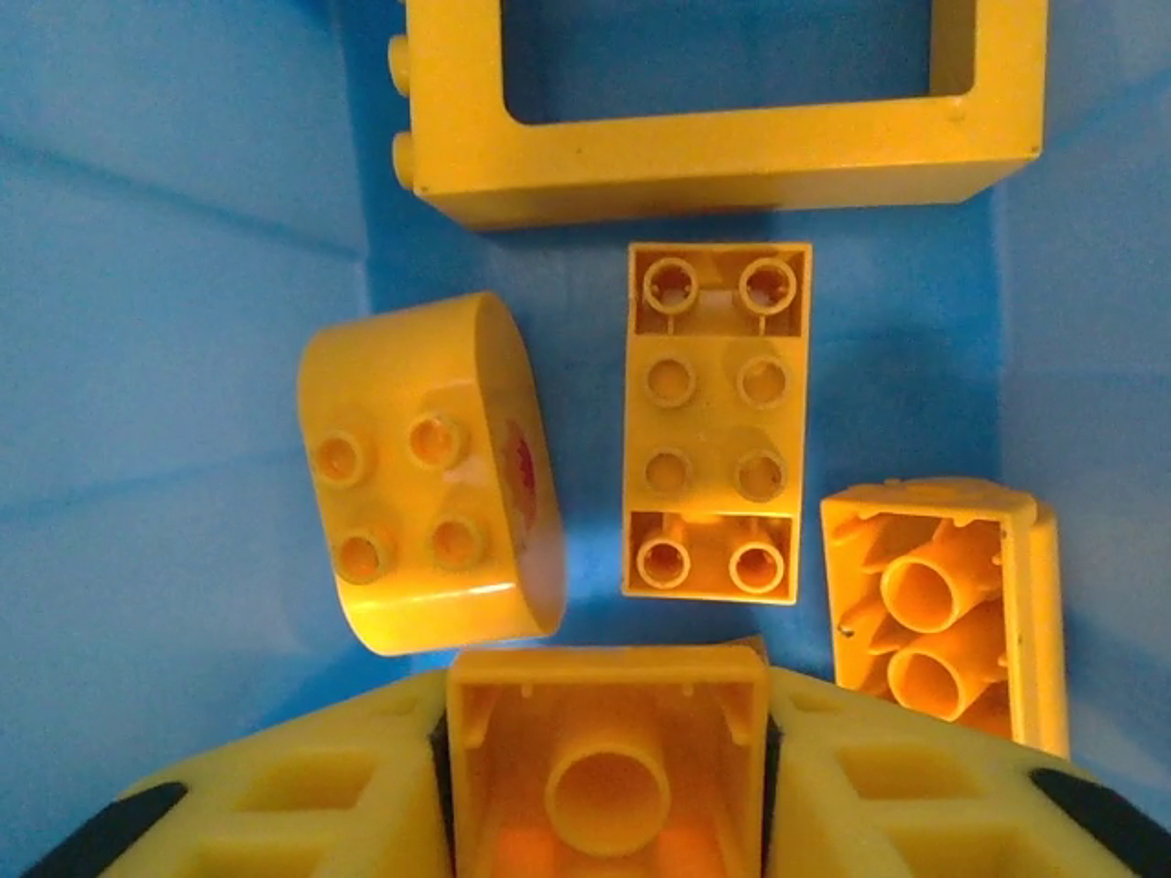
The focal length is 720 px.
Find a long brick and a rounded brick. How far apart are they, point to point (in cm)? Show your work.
Long brick: pixel (716, 419), depth ≈ 12.4 cm
Rounded brick: pixel (430, 476), depth ≈ 11.3 cm
Gap across the image ≈ 4.8 cm
Depth gap = 12.4 − 11.3 = 1.1 cm
Straight-line distance = √(gap across the image² + depth gap²) = √(4.8² + 1.1²) = 4.9 cm
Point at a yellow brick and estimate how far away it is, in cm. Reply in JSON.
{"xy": [604, 796], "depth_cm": 7.7}
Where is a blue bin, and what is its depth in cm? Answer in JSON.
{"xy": [165, 275], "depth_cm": 9.6}
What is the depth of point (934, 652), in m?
0.116
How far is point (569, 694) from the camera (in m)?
0.078
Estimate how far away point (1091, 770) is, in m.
0.112
